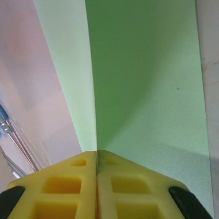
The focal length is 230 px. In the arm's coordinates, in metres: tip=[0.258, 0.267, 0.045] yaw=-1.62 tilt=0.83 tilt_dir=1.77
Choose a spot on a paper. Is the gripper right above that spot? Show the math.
Paper: pixel (141, 47)
Going straight down, the gripper lands at: (140, 126)
Offset right in the image ≈ -0.006 m
Offset up in the image ≈ 0.041 m
Image right, in the arm's axes = (cos(yaw), sin(yaw)) = (cos(-1.62), sin(-1.62)) = (-0.049, -0.999)
Image up, in the arm's axes = (-sin(yaw), cos(yaw)) = (0.999, -0.049)
Move = offset right × image right + offset up × image up = -0.006 × (-0.049, -0.999) + 0.041 × (0.999, -0.049) = (0.041, 0.004) m
Target = tip + move = (0.258, 0.267) + (0.041, 0.004) = (0.299, 0.271) m
Distance to move = √(0.041² + 0.004²) = 0.041 m
Lined up (within 0.02 m)? 0.041 ≥ 0.02, so no
